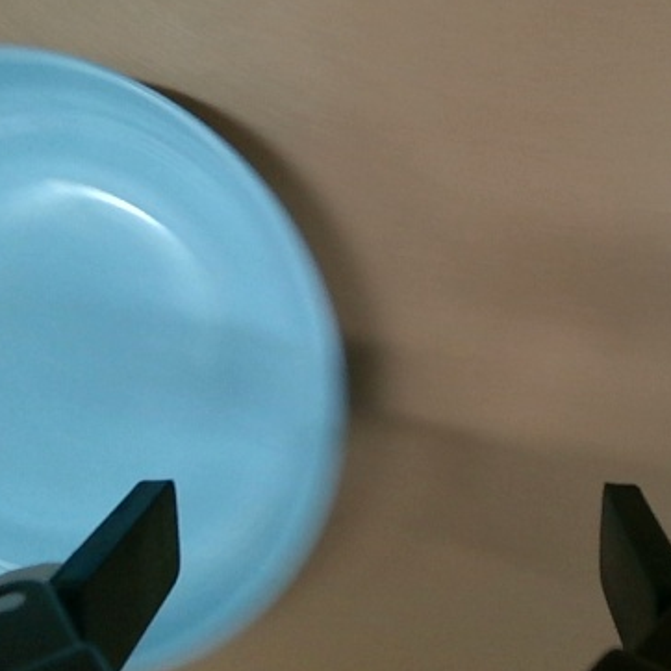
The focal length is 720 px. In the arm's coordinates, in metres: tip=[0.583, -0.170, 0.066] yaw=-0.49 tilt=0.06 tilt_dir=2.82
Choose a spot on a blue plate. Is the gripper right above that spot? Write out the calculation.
Blue plate: pixel (141, 323)
Going straight down, the gripper lands at: (415, 419)
Offset right in the picture: about -0.089 m
Offset up in the picture: about 0.034 m
Picture right, in the arm's axes = (cos(yaw), sin(yaw)) = (cos(-0.49), sin(-0.49)) = (0.882, -0.471)
Picture up, in the arm's axes = (-sin(yaw), cos(yaw)) = (0.471, 0.882)
Move = offset right * picture right + offset up * picture up = -0.089 * (0.882, -0.471) + 0.034 * (0.471, 0.882) = (-0.062, 0.072) m
Target = tip + move = (0.583, -0.170) + (-0.062, 0.072) = (0.521, -0.098) m
Length of the move = sqrt((-0.062)^2 + 0.072^2) = 0.095 m
Lined up (within 0.02 m)? 0.095 >= 0.02, so no
